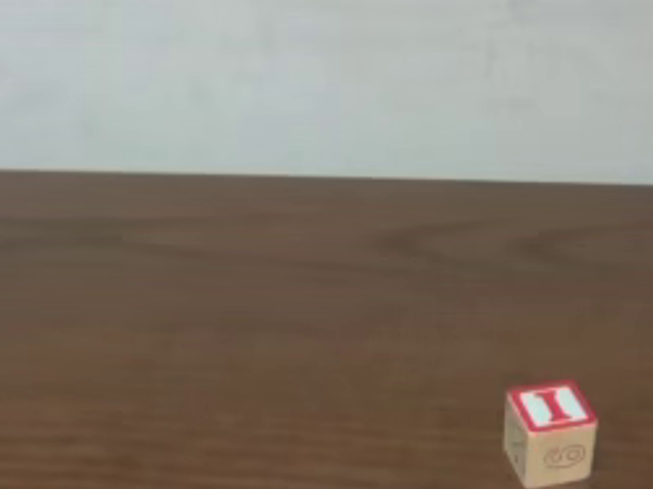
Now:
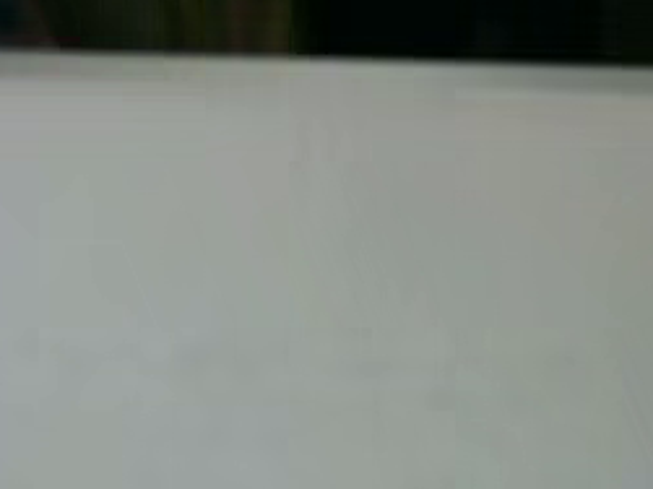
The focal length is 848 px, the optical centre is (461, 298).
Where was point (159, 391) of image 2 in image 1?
out of view
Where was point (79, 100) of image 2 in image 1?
out of view
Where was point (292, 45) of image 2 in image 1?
out of view
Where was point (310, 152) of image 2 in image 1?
out of view
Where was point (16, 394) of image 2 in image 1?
out of view
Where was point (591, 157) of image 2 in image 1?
out of view
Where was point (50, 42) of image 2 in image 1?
out of view
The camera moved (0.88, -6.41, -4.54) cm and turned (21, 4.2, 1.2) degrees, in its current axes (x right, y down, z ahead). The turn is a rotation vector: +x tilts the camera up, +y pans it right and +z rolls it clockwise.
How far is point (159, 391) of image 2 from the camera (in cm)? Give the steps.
Same point in image 1: out of view, so can't triangulate
Depth ~ 66.0 cm
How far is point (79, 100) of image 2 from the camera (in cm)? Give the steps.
Same point in image 1: out of view, so can't triangulate
Depth ~ 62.6 cm
